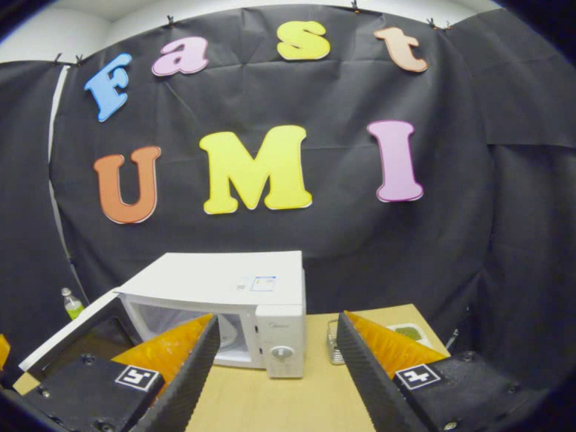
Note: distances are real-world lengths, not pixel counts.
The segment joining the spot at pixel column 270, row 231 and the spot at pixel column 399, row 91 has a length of 74.7 centimeters.
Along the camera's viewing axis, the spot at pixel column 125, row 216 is 74.3 centimeters out.
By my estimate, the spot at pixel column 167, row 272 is 54.0 centimeters from the camera.
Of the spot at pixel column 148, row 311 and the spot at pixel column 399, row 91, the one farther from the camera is the spot at pixel column 399, row 91.
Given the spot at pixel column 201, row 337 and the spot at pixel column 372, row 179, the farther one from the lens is the spot at pixel column 372, row 179.
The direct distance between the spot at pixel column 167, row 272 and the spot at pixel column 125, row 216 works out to 40.0 centimeters.
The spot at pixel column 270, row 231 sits 79.8 centimeters from the camera.
